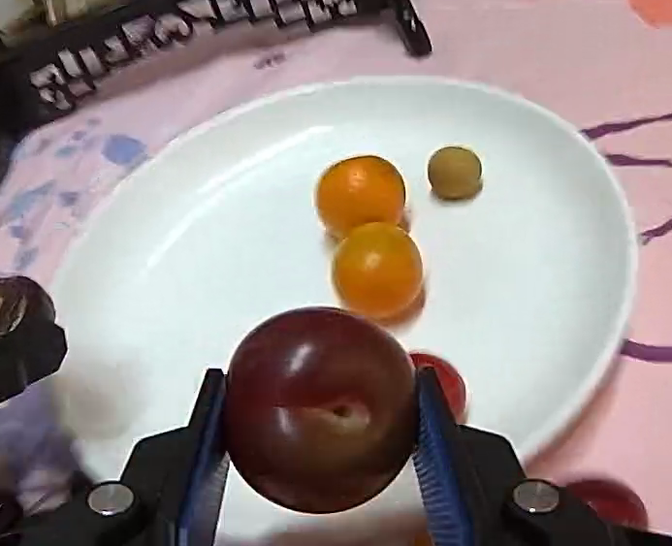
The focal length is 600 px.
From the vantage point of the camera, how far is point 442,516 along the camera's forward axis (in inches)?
3.44

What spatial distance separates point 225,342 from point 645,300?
0.175 m

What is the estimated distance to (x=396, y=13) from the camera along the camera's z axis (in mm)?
408

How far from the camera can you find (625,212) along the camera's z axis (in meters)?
0.207

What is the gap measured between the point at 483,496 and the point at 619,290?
0.133 m

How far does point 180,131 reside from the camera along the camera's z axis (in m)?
0.411

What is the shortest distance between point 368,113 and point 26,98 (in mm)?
342

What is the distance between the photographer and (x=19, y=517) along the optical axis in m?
0.200

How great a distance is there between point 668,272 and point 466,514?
18.9 centimetres

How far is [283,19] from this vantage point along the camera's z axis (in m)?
0.461

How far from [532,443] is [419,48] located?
1.051ft

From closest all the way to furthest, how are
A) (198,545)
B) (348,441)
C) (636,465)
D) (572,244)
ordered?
(198,545) → (348,441) → (636,465) → (572,244)

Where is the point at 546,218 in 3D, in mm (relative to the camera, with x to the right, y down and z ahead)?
(92, -23, 248)

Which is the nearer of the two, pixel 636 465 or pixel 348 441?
pixel 348 441

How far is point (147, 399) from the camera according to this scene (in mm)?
237

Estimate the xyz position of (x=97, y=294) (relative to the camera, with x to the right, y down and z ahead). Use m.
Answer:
(-0.115, 0.011, 0.273)

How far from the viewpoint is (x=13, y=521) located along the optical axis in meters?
0.196

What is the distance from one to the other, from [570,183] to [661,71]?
154 millimetres

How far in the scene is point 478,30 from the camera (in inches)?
16.18

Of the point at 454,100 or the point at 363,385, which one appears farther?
the point at 454,100

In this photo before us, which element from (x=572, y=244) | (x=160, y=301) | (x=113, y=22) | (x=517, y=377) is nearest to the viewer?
(x=517, y=377)

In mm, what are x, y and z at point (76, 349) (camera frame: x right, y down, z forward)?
(-113, 35, 243)
